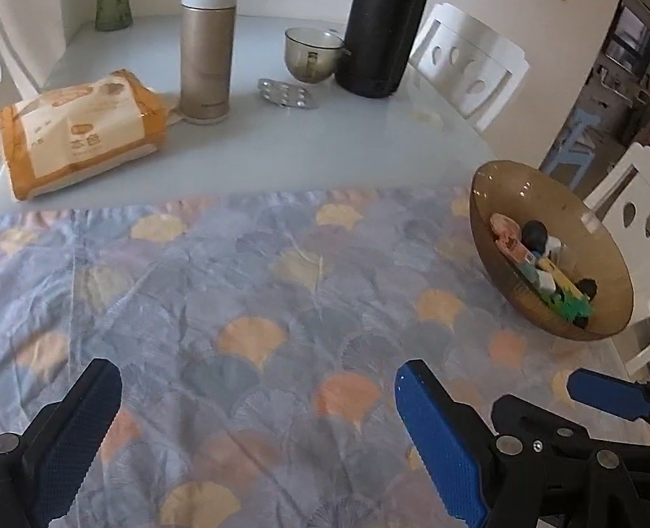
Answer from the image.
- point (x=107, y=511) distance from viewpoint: 7.7 in.
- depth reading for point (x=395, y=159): 21.0 in.
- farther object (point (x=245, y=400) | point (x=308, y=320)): Point (x=308, y=320).
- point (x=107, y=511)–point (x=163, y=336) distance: 5.8 in.
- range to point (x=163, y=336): 11.4 in.
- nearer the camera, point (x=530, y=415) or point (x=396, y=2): Point (x=530, y=415).
